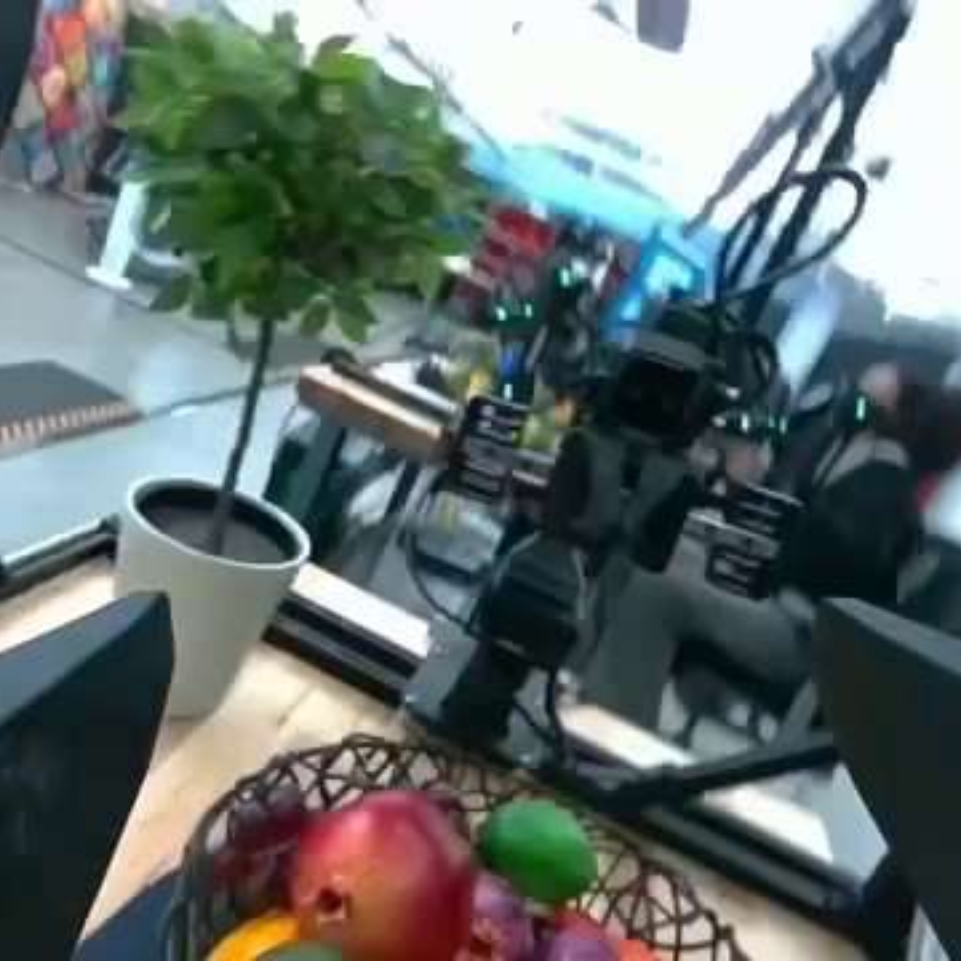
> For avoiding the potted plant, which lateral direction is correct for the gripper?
right
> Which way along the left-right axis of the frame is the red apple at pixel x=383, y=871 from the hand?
left
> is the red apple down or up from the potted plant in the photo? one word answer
down
